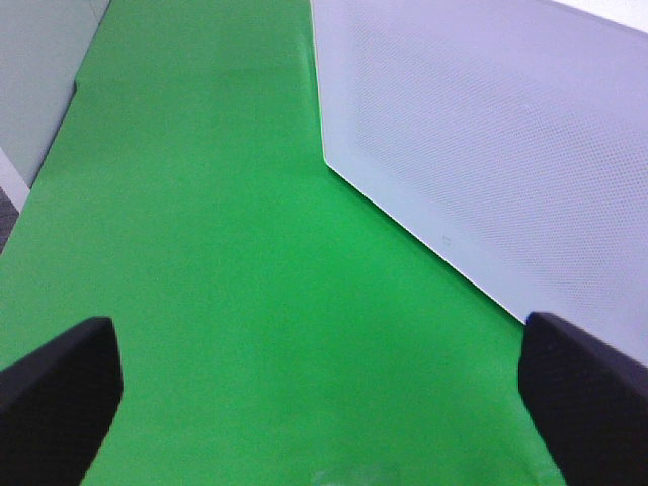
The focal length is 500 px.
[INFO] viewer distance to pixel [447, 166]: 0.39 m.
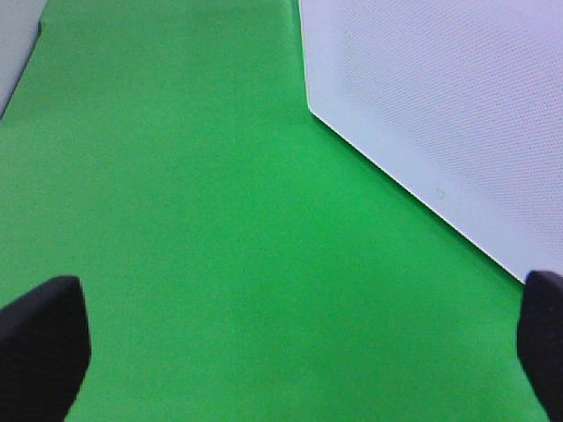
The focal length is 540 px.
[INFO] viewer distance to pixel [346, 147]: 0.52 m.
